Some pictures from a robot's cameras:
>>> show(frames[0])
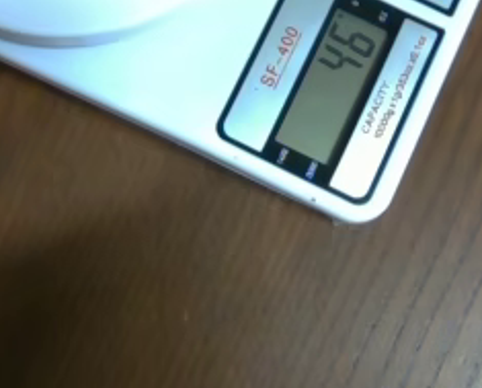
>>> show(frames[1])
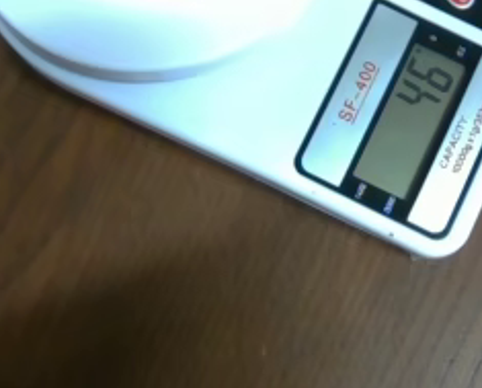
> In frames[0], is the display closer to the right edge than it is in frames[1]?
no
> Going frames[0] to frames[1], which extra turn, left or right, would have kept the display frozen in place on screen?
right
